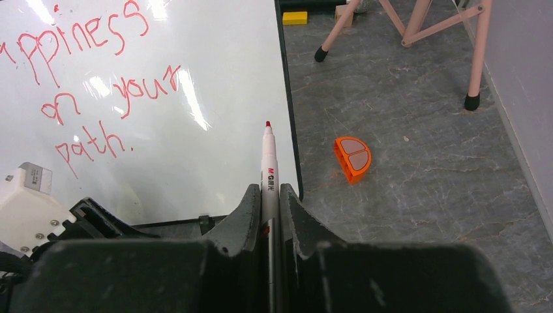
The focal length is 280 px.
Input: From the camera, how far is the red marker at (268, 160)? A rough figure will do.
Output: That's 16 cm.
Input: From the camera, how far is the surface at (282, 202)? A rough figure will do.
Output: That's 13 cm.
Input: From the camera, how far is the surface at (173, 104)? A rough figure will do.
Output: That's 33 cm.
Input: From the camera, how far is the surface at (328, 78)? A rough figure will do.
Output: That's 51 cm.
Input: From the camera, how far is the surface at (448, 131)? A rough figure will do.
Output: That's 43 cm.
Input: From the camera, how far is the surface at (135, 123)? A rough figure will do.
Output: That's 34 cm.
